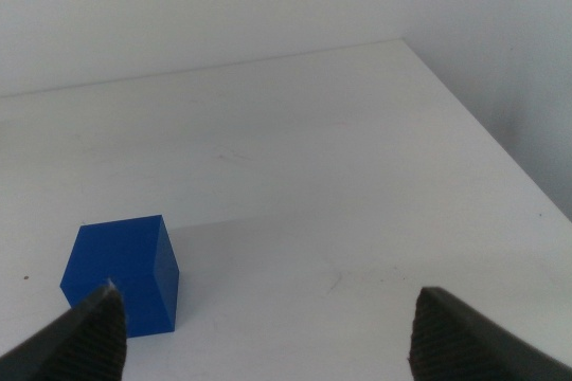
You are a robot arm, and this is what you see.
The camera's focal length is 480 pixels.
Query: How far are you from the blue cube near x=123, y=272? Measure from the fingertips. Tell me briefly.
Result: 14.8cm, roughly.
